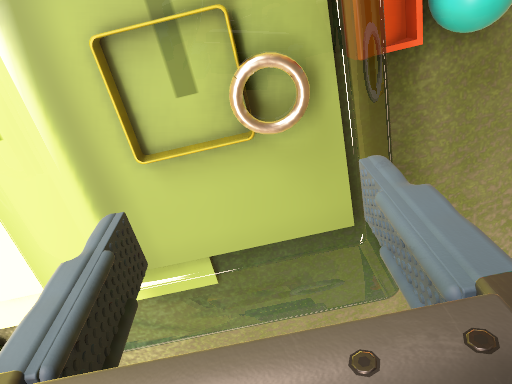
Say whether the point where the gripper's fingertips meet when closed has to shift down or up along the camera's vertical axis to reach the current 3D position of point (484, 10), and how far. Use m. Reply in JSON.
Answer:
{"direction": "up", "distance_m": 0.150}

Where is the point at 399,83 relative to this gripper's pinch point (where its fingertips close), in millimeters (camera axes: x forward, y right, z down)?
(215, 146, -117)

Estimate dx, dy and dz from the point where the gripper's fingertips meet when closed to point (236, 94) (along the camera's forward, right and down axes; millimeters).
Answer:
(167, -13, -94)

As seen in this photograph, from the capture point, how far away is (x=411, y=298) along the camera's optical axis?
108 millimetres

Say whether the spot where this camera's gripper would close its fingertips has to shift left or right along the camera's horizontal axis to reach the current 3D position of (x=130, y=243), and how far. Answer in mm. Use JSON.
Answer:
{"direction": "left", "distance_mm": 47}

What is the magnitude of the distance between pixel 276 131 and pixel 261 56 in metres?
0.066

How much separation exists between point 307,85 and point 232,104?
0.067 m

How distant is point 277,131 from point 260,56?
0.218 ft

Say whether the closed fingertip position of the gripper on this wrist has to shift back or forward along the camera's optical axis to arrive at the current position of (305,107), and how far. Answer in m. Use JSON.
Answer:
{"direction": "forward", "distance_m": 0.176}

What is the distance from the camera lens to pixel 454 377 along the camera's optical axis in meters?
0.052

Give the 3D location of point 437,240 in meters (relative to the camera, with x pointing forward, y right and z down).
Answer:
(0.093, 0.046, 0.012)

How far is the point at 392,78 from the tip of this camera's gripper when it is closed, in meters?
0.281

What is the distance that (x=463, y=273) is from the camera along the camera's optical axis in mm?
82

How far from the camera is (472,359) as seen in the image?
0.176 feet

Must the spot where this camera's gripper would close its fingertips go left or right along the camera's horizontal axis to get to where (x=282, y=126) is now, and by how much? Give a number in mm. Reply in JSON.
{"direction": "right", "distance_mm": 28}

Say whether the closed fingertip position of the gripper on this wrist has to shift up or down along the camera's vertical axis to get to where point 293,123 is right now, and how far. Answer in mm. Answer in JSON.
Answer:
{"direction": "up", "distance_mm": 71}

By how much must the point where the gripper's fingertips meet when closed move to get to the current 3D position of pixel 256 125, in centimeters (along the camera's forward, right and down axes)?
(18.0, 0.4, -6.9)

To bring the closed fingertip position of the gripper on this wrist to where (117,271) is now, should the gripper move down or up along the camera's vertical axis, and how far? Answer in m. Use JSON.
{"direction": "down", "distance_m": 0.019}

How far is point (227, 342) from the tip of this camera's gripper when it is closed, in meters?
0.421

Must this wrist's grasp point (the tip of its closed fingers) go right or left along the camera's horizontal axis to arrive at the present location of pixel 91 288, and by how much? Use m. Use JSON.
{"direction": "left", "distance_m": 0.045}
